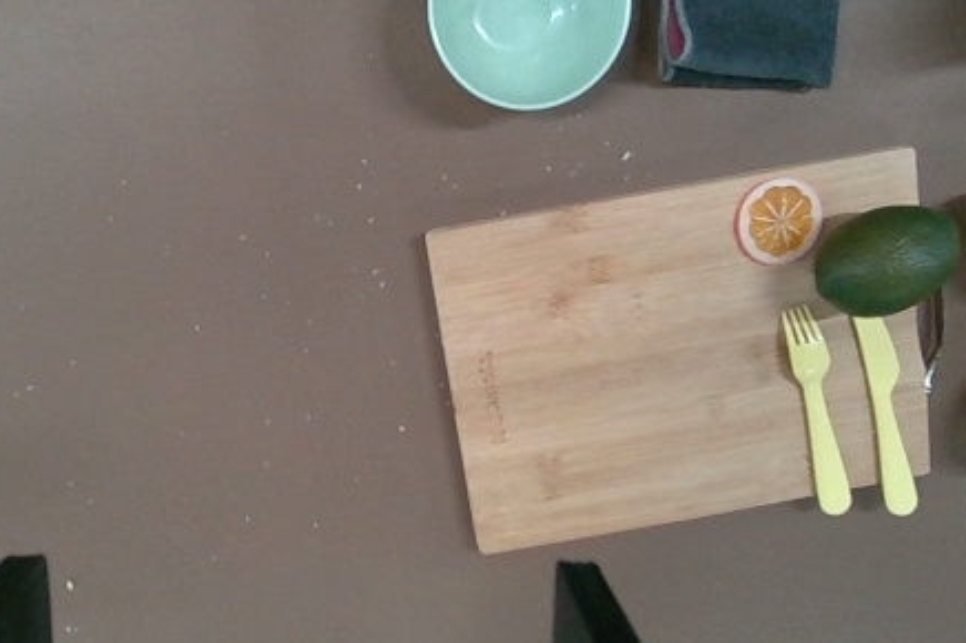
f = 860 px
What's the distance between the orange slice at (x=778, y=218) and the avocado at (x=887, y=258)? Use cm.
about 7.0 cm

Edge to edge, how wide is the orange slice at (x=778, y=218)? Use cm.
about 5.8 cm

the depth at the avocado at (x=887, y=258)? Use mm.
about 517 mm

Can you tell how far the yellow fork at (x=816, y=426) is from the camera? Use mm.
about 595 mm

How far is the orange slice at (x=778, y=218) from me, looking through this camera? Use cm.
about 56.4 cm

